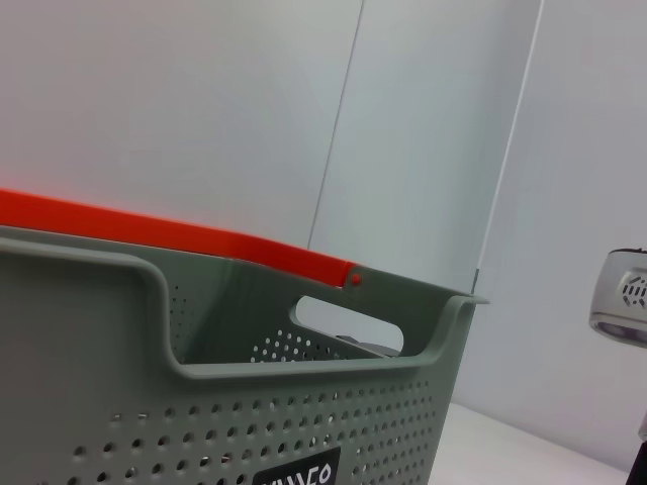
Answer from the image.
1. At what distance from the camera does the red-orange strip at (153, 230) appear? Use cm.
about 48.9 cm
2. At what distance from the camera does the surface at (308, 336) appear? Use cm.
about 51.3 cm
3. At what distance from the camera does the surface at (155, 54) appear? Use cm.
about 47.0 cm
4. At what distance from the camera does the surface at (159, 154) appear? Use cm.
about 49.1 cm
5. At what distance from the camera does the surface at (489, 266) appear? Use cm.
about 93.3 cm
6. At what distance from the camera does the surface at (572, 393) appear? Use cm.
about 85.2 cm
